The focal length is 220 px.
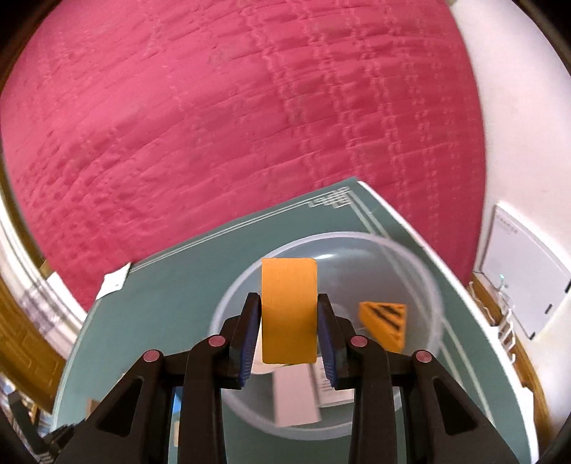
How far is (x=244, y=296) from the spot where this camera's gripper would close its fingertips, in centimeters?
13.4

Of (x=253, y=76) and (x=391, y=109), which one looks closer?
(x=253, y=76)

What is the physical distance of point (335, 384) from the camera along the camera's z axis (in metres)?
0.063

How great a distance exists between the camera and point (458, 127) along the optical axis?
15.41 inches

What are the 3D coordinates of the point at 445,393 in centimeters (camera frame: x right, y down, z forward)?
(5.2, 5.0, 4.4)

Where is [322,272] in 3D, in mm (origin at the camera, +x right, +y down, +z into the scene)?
(45, 37, 264)

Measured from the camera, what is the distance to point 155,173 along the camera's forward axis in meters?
0.429

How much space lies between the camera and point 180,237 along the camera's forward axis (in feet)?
1.684

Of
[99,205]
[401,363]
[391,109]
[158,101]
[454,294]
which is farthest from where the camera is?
[99,205]

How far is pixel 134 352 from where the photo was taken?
0.260 metres

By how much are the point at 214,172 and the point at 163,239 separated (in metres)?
0.229

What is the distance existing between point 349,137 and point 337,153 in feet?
0.153

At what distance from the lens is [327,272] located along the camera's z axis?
26.2cm

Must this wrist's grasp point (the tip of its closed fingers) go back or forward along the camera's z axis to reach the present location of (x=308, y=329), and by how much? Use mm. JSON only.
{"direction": "back", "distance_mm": 21}

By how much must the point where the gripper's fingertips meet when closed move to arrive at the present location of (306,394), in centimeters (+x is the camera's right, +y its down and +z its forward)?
(1.4, 7.5, 0.2)

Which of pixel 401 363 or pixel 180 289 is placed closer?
pixel 401 363

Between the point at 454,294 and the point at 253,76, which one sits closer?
the point at 454,294

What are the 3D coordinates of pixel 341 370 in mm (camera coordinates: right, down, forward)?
(19, 44, 64)

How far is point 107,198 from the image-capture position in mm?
438

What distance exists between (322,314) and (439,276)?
0.592 ft

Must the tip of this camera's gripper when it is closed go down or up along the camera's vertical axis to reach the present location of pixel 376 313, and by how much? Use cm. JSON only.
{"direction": "down", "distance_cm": 2.3}

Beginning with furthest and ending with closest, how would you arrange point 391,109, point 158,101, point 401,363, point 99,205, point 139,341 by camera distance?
point 99,205, point 391,109, point 158,101, point 139,341, point 401,363

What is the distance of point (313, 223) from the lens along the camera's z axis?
0.367 meters

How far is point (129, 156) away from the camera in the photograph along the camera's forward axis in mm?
395

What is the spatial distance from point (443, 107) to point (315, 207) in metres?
0.438

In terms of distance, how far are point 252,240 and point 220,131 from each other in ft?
0.778

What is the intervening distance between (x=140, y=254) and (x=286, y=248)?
0.481m
